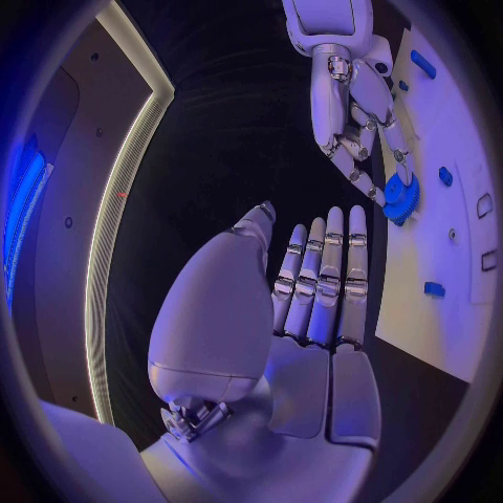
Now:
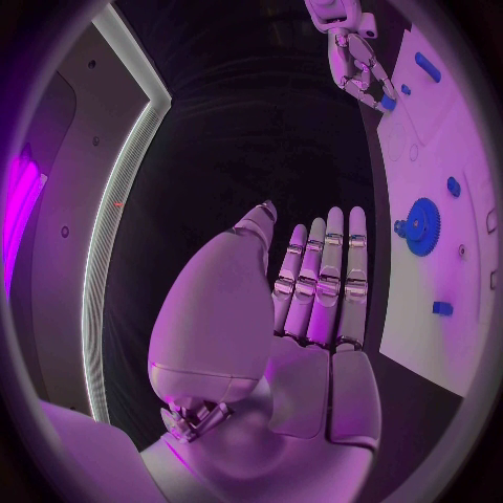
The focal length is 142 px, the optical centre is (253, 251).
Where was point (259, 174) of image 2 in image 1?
[261, 167]
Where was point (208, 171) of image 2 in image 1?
[210, 162]
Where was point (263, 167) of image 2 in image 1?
[265, 160]
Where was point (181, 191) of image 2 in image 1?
[184, 182]
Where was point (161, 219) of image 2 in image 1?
[164, 209]
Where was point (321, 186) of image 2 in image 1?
[321, 180]
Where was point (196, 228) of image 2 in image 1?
[198, 219]
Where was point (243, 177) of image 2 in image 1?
[245, 170]
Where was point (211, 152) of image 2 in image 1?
[213, 144]
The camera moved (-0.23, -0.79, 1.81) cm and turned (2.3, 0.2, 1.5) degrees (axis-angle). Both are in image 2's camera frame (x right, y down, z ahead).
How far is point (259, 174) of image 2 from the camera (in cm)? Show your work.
In image 1: (261, 167)
Lens distortion: too large to triangulate
Depth by eye: about 70.7 cm
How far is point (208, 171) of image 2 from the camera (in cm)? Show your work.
In image 1: (210, 162)
Lens distortion: too large to triangulate
Depth by eye: about 77.6 cm
